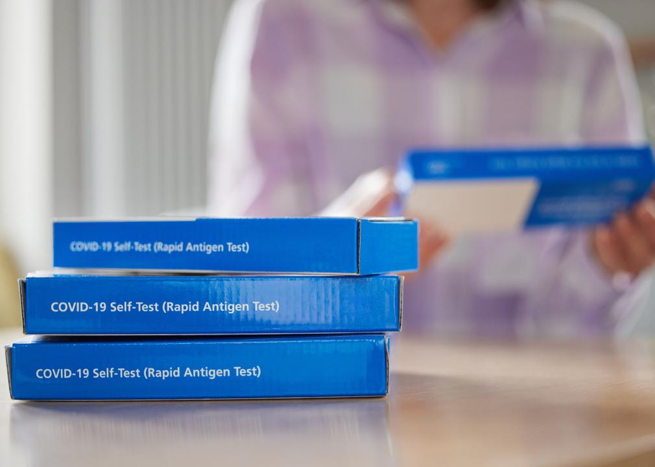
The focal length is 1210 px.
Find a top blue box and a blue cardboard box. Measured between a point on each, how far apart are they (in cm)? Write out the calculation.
Top blue box: pixel (241, 244), depth ≈ 55.7 cm
Blue cardboard box: pixel (197, 368), depth ≈ 55.4 cm
Offset in the image plane ≈ 6.0 cm
Depth offset = 55.7 − 55.4 = 0.3 cm
Total distance = √(offset in the image plane² + depth offset²) = √(6.0² + 0.3²) = 6.0 cm
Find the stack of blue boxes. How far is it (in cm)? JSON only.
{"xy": [213, 316], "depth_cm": 55.4}
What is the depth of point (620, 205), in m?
0.827
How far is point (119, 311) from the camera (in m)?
0.554
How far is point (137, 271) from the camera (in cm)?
57.3
